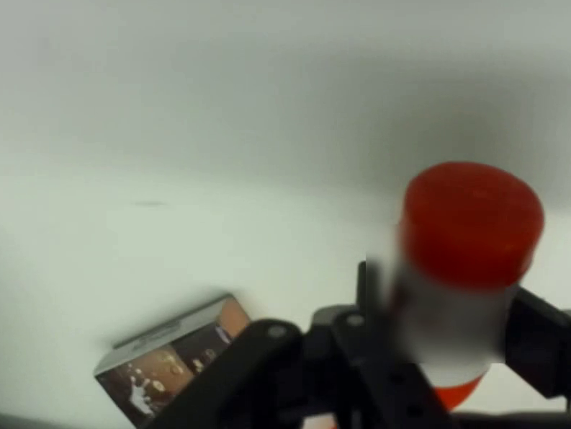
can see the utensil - no
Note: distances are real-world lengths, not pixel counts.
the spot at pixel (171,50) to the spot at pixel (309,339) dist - 4.8 in
